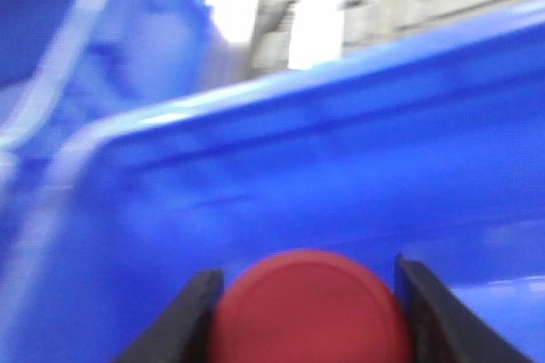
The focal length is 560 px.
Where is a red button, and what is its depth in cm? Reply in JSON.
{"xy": [313, 348], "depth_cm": 9.6}
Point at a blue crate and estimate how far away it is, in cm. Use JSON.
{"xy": [489, 147], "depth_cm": 30.8}
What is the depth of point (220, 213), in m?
0.38
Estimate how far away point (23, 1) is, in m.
0.66
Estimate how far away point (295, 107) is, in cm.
29.1
